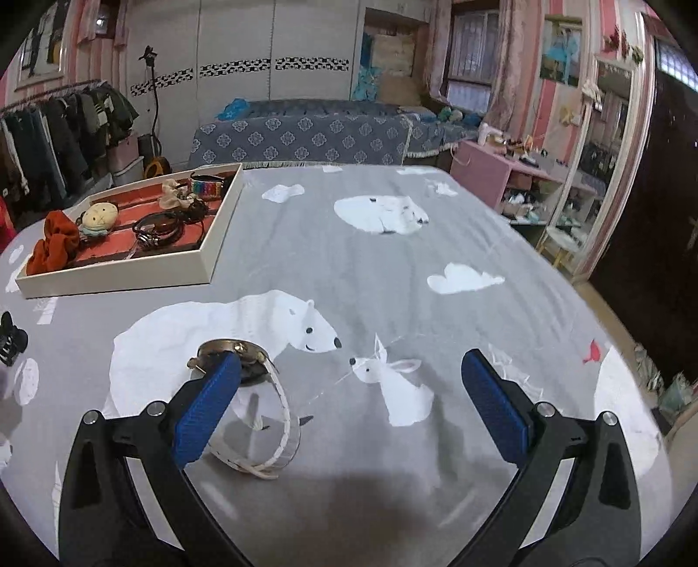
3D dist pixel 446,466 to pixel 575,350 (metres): 0.158
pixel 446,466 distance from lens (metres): 0.113
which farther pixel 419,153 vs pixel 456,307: pixel 419,153
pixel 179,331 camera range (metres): 0.173
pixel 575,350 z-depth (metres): 0.166
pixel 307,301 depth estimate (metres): 0.201
